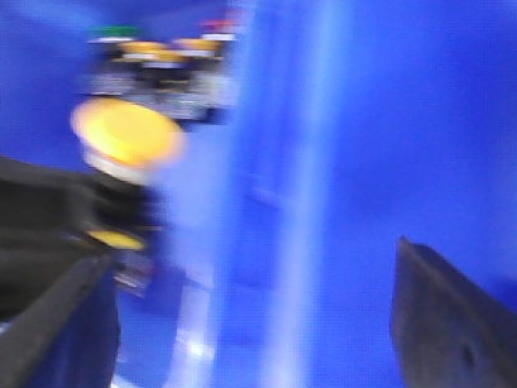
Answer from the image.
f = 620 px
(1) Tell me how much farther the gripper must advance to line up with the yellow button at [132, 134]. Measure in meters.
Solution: 0.131
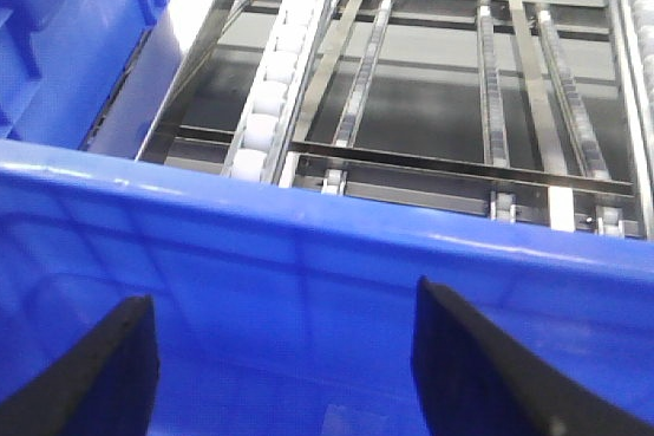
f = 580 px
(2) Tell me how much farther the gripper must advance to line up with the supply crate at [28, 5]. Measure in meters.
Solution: 0.238
